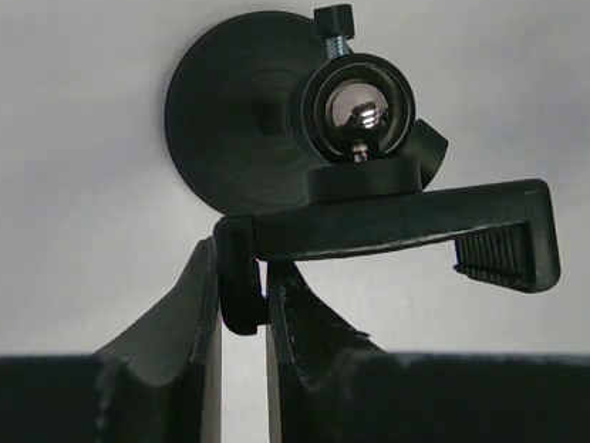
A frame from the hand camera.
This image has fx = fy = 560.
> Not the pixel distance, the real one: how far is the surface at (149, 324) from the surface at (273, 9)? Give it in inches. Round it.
Around 10 inches
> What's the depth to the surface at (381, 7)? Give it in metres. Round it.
Around 0.31 metres
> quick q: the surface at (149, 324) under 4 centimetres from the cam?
Nope
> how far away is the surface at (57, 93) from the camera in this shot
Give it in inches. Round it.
Around 11 inches
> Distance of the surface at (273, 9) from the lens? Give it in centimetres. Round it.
Around 30 centimetres
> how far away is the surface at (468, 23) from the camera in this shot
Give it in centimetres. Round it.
Around 33 centimetres
